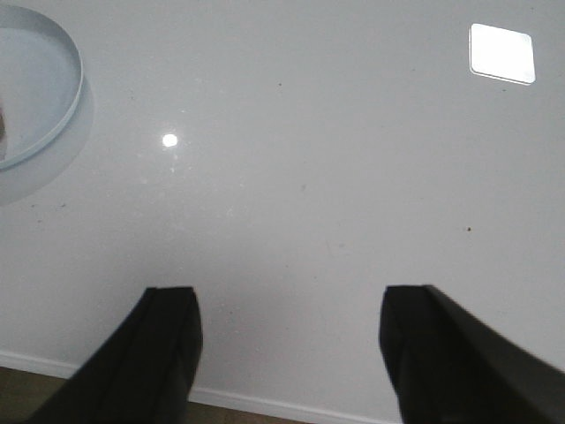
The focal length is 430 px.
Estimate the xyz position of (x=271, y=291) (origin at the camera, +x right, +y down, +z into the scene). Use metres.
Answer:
(-0.006, 0.071, 0.344)

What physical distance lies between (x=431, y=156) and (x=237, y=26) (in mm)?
240

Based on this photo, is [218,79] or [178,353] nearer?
[178,353]

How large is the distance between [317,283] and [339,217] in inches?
2.47

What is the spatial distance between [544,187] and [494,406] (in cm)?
41.0

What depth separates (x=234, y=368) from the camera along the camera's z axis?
31.8 centimetres

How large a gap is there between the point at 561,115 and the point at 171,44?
1.341 ft

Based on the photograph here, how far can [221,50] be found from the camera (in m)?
0.443

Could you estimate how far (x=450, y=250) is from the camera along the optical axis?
377mm

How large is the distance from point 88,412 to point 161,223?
0.297 m

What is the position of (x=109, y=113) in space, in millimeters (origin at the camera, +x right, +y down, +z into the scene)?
(-154, -80, 398)

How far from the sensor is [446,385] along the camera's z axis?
0.079 meters

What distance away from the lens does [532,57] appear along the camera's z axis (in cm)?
48.9

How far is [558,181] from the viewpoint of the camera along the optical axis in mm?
421

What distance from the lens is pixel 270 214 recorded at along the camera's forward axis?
0.372 metres

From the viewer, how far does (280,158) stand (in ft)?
1.299

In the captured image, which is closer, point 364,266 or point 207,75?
point 364,266

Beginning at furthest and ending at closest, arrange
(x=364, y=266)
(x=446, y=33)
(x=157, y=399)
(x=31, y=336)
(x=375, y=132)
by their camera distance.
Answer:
(x=446, y=33) → (x=375, y=132) → (x=364, y=266) → (x=31, y=336) → (x=157, y=399)

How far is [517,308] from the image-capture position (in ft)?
1.185

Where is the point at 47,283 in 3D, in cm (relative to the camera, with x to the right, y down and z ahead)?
(-17.5, 6.2, 32.9)

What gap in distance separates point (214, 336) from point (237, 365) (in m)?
0.027

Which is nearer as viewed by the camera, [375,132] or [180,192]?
[180,192]

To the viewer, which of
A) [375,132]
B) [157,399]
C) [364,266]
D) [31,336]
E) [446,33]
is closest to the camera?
[157,399]
